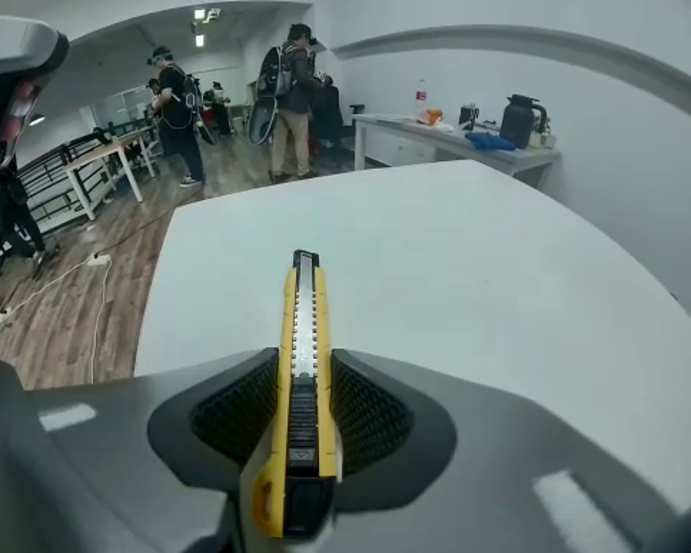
How far into the scene is the spot at pixel (x=242, y=82), counting from the camera? [mm]
roughly 3016 mm
What's farther from the viewpoint: the spot at pixel (x=369, y=342) or the spot at pixel (x=336, y=132)?
the spot at pixel (x=336, y=132)
Which one is deeper in the image, the spot at pixel (x=425, y=252) or the spot at pixel (x=263, y=327)?
the spot at pixel (x=425, y=252)
i need the depth for the spot at pixel (x=491, y=107)
[mm]
roughly 1157 mm
What distance is the spot at pixel (x=497, y=250) from the camera at? [mm]
roughly 211 mm
